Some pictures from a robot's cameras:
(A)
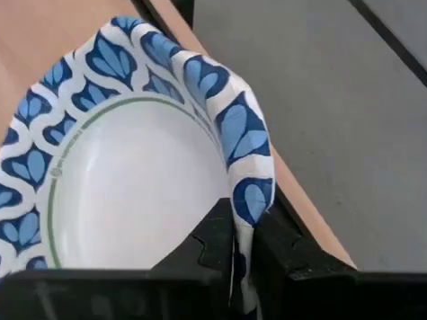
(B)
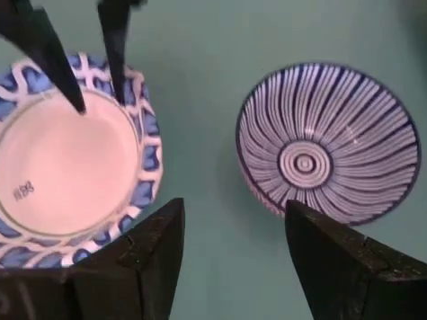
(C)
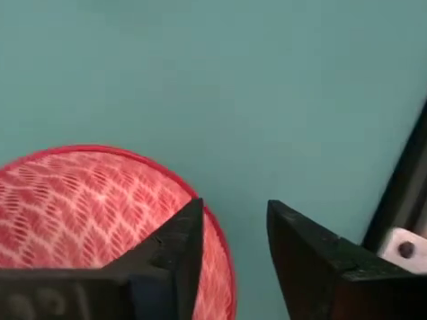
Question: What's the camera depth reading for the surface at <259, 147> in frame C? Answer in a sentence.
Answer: It's about 18.8 centimeters away.

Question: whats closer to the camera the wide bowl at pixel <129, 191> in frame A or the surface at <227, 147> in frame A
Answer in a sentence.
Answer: The closer one is the surface at <227, 147> in frame A.

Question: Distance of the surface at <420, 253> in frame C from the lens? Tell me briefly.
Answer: Close to 18.0 centimeters.

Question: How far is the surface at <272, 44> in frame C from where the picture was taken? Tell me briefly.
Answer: 18.7 centimeters.

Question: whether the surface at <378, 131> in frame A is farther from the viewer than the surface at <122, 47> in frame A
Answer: Yes

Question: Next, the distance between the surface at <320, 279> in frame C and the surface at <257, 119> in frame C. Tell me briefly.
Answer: Roughly 13.3 centimeters in a straight line.

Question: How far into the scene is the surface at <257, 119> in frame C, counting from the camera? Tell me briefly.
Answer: Maybe 18.7 centimeters.

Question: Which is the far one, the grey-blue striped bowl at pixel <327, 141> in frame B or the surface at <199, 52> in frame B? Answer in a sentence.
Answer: The surface at <199, 52> in frame B is deeper.

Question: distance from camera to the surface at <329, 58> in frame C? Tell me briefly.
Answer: Estimated at 19.2 centimeters.

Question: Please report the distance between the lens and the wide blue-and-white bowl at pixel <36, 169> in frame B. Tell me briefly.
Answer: Maybe 25.2 centimeters.

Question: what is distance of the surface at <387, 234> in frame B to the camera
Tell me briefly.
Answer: Estimated at 22.9 centimeters.

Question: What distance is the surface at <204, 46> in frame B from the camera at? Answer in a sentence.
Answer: The camera is 30.1 centimeters from the surface at <204, 46> in frame B.

